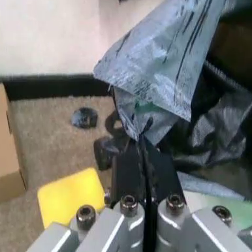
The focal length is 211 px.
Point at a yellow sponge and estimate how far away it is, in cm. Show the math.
Position in the image: (72, 196)
Edges: (40, 210), (102, 187)
Apparent size = √((102 - 40)² + (210 - 187)²) = 66 px
Physical size ≈ 11.3 cm
Distance from the camera = focal length × physical size / apparent size = 211 × 11.3 / 66 = 36.1 cm
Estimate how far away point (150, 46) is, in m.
0.121
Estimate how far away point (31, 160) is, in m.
0.436
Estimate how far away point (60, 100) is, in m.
0.522
